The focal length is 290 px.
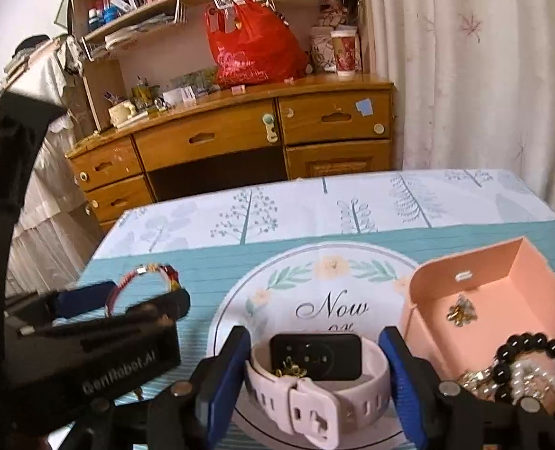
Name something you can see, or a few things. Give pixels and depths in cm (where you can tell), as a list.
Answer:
- black bead bracelet (536, 347)
- open pink plastic jewelry box (550, 309): 14.4 cm
- pale pink silicone smartwatch (313, 380)

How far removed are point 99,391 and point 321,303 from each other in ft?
0.626

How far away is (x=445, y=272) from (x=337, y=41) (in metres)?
0.941

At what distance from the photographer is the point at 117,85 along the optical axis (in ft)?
3.797

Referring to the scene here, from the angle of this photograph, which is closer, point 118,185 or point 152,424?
point 152,424

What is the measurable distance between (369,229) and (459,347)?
162 millimetres

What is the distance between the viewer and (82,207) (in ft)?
3.504

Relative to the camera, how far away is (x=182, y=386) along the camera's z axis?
0.074 metres

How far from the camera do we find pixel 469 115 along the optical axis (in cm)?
44.6

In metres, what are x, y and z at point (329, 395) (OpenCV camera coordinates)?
(0.013, 0.047, 0.070)

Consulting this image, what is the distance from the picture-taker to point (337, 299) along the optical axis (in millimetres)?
233

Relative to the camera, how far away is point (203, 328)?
0.763ft

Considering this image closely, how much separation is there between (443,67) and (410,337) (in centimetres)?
51.3

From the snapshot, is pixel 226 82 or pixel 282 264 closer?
pixel 282 264

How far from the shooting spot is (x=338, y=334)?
0.345 feet

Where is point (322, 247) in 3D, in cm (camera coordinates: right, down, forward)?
(4.5, 2.2, 29.0)

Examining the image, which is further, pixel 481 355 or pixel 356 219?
pixel 356 219

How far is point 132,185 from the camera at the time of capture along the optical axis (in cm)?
97.4
